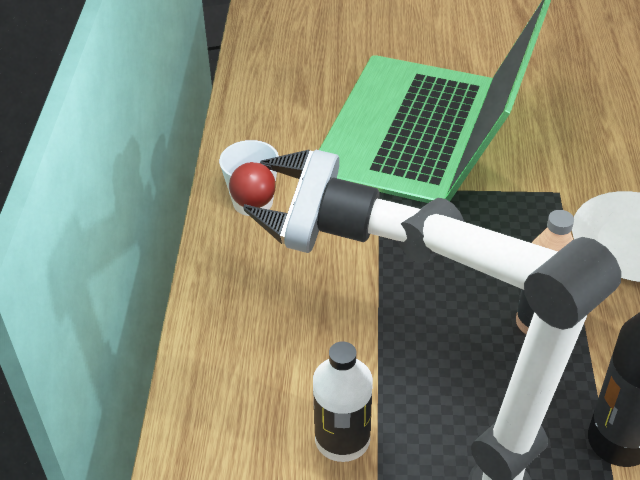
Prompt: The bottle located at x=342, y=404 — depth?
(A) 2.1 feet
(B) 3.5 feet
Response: B

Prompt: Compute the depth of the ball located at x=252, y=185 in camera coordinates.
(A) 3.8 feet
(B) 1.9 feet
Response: A

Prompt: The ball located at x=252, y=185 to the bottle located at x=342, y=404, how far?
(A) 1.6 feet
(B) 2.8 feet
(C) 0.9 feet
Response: C

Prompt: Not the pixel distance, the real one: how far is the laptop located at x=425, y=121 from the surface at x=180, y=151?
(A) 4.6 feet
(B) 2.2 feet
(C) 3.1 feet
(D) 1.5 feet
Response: D

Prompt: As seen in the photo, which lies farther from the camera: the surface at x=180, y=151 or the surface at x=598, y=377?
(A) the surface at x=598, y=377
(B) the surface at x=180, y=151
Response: B

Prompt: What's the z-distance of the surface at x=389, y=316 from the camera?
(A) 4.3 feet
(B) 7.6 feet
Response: A

